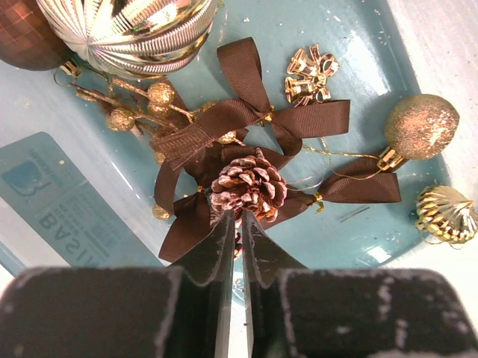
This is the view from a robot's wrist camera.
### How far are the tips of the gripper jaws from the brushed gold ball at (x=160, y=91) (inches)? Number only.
3.0

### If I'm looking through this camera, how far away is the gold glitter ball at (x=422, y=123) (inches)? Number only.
6.2

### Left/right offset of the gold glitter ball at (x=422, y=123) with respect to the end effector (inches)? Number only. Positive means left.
-4.0

